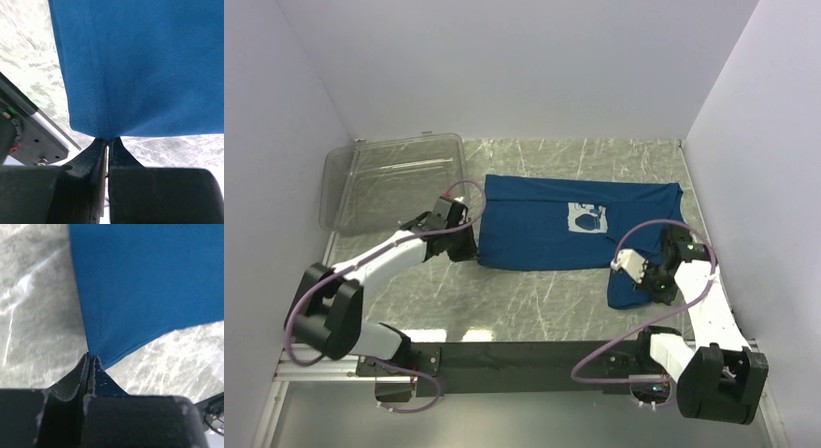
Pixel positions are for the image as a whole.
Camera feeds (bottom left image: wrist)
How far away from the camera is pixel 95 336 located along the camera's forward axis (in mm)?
198

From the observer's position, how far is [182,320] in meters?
0.262

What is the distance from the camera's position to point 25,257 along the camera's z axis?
0.469ft

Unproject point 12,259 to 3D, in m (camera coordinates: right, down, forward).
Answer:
(-0.079, -0.061, 0.139)

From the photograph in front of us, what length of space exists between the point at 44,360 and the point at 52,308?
2.26 inches

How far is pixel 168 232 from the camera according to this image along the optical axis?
190 mm

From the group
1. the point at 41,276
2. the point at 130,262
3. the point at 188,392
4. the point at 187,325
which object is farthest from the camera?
the point at 188,392

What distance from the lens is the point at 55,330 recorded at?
0.595 feet

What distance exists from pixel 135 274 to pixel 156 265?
1.08 inches

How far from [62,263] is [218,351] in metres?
0.326

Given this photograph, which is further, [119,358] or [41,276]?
[119,358]

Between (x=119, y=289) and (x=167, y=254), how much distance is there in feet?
0.216

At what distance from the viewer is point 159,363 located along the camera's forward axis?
0.938 feet

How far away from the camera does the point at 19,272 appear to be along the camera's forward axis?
5.73 inches

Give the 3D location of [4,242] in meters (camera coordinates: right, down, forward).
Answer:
(-0.082, -0.071, 0.132)

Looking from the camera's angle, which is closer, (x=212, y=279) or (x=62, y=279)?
(x=62, y=279)

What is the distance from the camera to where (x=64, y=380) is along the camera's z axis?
89mm
